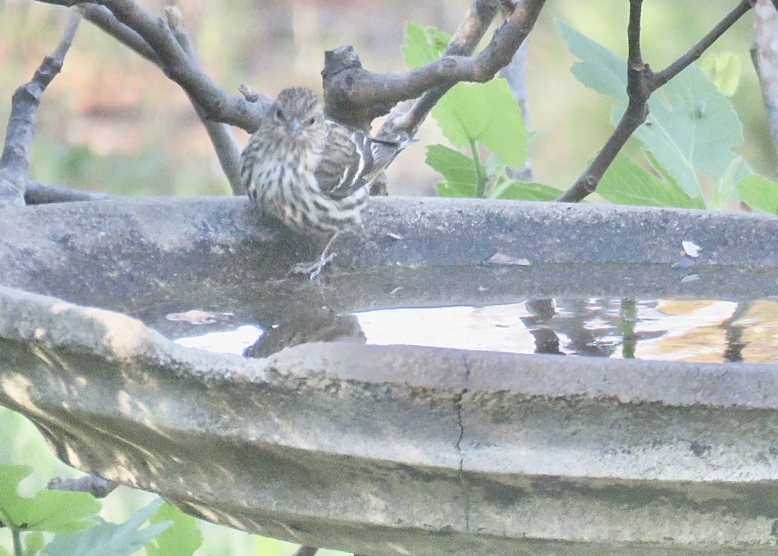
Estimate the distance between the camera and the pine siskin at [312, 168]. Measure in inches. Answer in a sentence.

Looking through the camera, the pine siskin at [312, 168] is about 43.5 inches away.

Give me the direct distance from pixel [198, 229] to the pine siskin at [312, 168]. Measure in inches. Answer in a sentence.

The segment joining pixel [198, 229] and the pine siskin at [312, 168] has a length of 10.5 inches.

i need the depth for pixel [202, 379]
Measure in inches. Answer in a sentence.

Pixel [202, 379] lies at roughly 24.1 inches from the camera.

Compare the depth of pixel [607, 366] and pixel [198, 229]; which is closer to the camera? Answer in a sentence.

In the comparison between pixel [607, 366] and pixel [198, 229], the closer to the camera is pixel [607, 366].

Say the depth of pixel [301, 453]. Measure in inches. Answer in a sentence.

From the lens, pixel [301, 453] is about 24.4 inches away.

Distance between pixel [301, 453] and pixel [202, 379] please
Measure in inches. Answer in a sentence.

Between pixel [301, 453] and pixel [202, 379], the distance is 1.7 inches.

